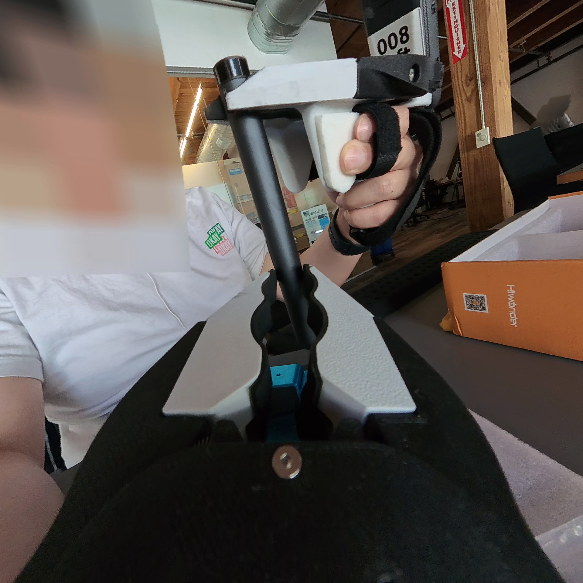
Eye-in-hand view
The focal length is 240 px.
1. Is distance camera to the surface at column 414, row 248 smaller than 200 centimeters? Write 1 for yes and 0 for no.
0
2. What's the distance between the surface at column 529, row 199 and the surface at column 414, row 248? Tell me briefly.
Best guess: 257.8 centimeters.
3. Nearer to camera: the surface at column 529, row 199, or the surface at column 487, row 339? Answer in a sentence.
That would be the surface at column 487, row 339.
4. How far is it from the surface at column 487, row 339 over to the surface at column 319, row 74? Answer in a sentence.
I'd say 27.0 centimeters.
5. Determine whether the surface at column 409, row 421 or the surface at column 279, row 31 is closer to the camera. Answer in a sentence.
The surface at column 409, row 421 is in front.
